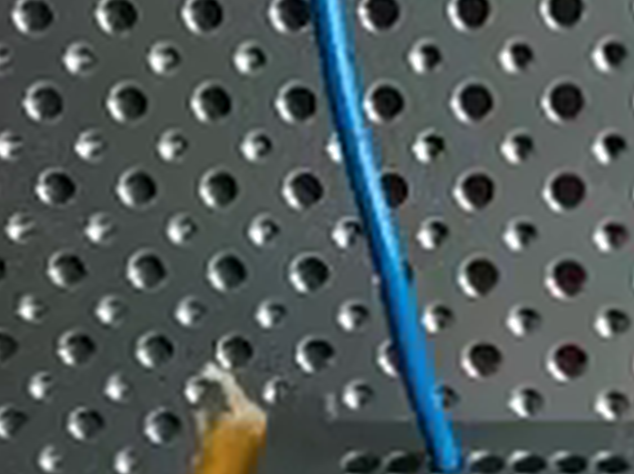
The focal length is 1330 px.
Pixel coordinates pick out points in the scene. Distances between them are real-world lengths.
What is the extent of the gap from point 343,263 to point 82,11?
8.1cm

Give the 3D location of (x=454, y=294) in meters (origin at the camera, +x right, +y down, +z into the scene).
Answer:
(0.031, 0.013, 0.303)

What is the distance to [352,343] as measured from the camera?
1.029ft

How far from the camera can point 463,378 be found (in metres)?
0.31

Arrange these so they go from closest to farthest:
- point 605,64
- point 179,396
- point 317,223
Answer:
point 605,64 < point 317,223 < point 179,396

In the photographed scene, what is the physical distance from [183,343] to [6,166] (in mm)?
58

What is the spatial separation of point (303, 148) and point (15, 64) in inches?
2.74

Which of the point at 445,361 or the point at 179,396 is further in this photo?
the point at 179,396

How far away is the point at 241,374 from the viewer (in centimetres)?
32.4

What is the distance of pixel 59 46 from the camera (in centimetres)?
31.3

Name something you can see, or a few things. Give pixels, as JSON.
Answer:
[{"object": "blue cable", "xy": [352, 148]}]

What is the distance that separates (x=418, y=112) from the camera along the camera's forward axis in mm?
294

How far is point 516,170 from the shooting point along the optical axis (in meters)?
0.29

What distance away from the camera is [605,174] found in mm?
286

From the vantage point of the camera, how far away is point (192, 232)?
1.047ft

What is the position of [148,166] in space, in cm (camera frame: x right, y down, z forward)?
(-3.9, -1.6, 31.5)

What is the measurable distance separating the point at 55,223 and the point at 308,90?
70mm

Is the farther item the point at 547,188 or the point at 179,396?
the point at 179,396
